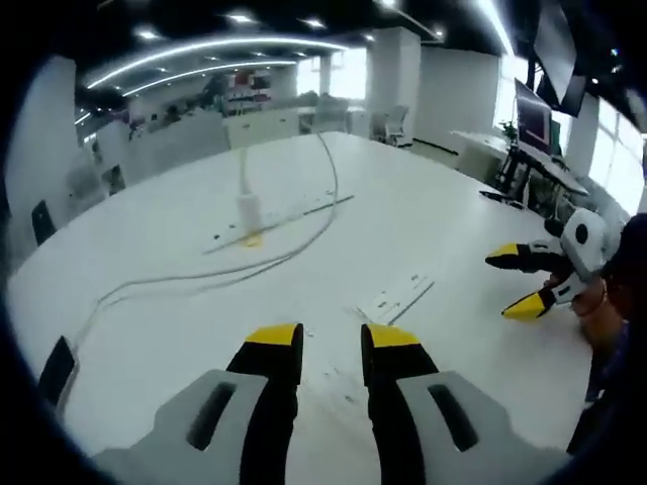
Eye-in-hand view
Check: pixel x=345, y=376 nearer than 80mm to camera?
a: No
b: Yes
a
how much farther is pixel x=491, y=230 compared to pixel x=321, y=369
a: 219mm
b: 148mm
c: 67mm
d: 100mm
d
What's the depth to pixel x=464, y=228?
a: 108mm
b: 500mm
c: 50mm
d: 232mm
d
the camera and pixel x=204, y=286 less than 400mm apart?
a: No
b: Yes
b
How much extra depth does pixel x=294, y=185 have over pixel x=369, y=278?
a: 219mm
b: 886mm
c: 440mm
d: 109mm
a
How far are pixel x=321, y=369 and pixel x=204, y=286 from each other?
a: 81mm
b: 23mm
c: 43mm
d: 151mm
d
